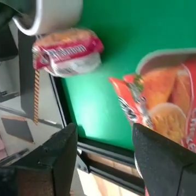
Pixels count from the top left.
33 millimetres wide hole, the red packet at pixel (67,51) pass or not no
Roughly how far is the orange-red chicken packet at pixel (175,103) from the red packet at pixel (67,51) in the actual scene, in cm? 14.2 centimetres
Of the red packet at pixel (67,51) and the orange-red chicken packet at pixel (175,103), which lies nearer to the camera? the orange-red chicken packet
